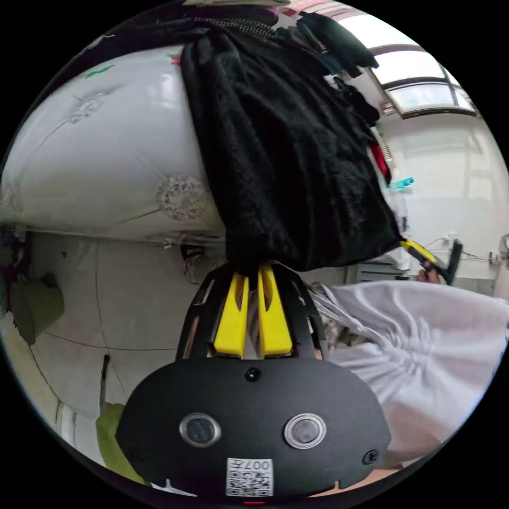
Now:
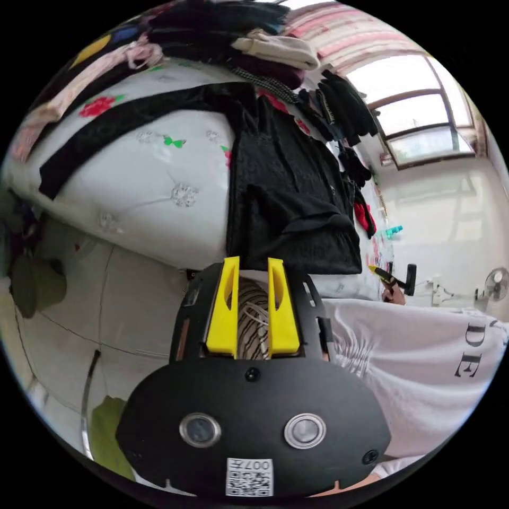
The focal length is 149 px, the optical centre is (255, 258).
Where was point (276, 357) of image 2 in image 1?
on the gripper
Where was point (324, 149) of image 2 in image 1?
[322, 75]
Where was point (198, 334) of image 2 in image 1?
on the gripper
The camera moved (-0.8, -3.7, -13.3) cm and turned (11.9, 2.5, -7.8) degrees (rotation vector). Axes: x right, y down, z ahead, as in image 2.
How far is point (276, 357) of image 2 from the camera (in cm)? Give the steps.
Match in image 1: it moves with the camera, so can't triangulate
Depth ≈ 6.0 cm
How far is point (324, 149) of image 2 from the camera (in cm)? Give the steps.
Match in image 1: (322, 75)
Lens distortion: too large to triangulate
Depth ≈ 43.2 cm
